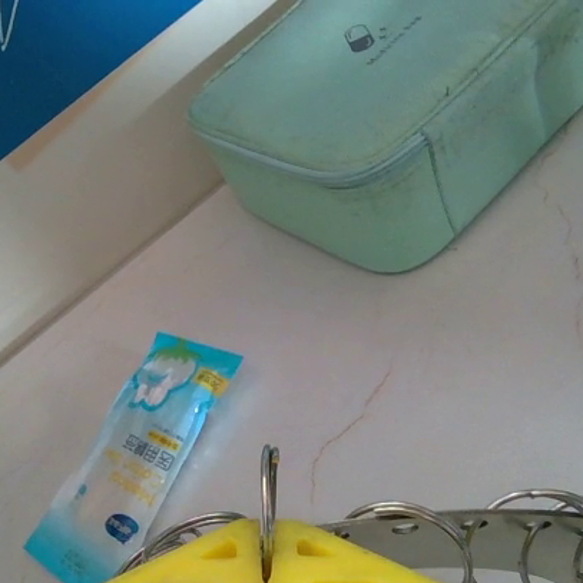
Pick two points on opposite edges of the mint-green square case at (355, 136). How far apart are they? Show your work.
Real span ≈ 24.3 cm
Opposite edges: (201, 136), (550, 136)
Apparent span = 550 − 201 = 349 px
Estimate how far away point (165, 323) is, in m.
0.453
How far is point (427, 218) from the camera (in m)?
0.343
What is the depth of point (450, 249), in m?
0.366
